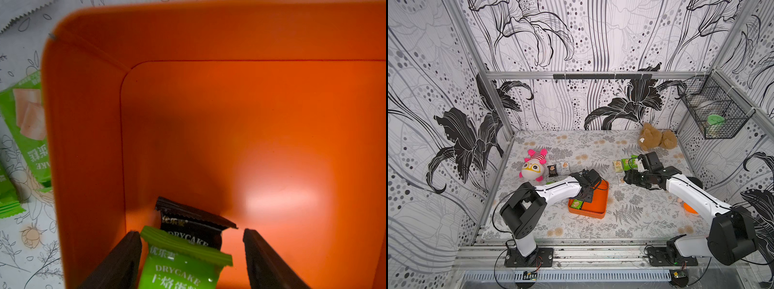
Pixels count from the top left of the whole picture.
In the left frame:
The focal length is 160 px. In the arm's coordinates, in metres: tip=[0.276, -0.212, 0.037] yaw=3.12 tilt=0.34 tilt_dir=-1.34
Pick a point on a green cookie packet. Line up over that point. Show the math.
Green cookie packet: pixel (180, 270)
Going straight down, the gripper lands at: (188, 236)
Gap right in the image ≈ -0.004 m
Gap up in the image ≈ -0.010 m
Image right, in the arm's axes = (cos(yaw), sin(yaw)) = (cos(3.12), sin(3.12)) = (-1.000, 0.022)
Image up, in the arm's axes = (-sin(yaw), cos(yaw)) = (-0.022, -1.000)
Move = gap right * image right + gap up * image up = -0.004 * (-1.000, 0.022) + (-0.010) * (-0.022, -1.000) = (0.004, 0.010) m
New position = tip + move = (0.276, -0.212) + (0.004, 0.010) = (0.280, -0.202) m
Distance to move = sqrt(0.004^2 + 0.010^2) = 0.011 m
Already lined up (within 0.02 m)? 0.011 < 0.02, so yes
